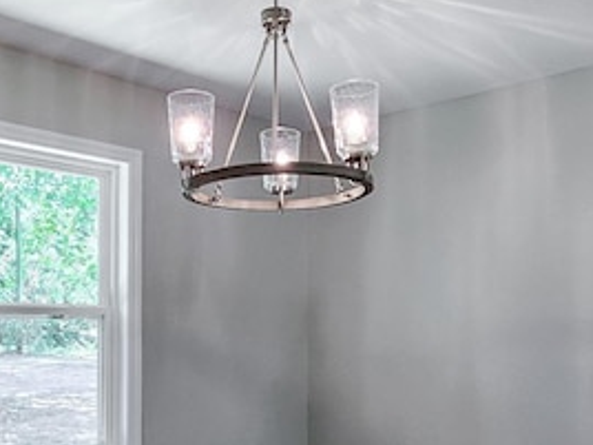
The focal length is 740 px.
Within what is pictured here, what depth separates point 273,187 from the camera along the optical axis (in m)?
1.97

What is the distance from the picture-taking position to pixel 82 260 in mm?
3056

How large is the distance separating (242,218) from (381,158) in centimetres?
74

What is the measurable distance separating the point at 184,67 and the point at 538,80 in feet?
4.75

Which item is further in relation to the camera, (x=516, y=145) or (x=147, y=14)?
(x=516, y=145)

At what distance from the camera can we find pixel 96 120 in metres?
3.07

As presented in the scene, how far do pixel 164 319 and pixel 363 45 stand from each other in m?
1.41

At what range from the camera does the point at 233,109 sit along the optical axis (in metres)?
3.63

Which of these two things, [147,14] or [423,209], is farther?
[423,209]

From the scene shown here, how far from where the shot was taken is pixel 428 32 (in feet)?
8.93

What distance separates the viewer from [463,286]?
3.33 meters

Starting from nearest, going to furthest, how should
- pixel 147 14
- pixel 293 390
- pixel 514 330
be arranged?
pixel 147 14
pixel 514 330
pixel 293 390

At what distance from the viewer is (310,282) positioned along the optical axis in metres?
3.91

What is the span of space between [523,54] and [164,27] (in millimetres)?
1338

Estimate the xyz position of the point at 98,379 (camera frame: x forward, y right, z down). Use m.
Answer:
(3.05, -0.84, 0.67)

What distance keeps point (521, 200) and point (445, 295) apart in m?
0.53

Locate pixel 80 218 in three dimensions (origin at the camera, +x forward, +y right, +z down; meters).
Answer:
(3.07, -0.90, -0.01)

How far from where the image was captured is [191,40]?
9.00 feet

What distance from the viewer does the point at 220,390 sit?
3.42 m

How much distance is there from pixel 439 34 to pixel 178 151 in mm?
1266

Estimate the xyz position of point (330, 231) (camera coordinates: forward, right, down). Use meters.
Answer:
(3.86, 0.17, 0.06)

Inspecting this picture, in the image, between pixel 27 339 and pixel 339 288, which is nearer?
pixel 27 339

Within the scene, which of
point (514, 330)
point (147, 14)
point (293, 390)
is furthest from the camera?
point (293, 390)
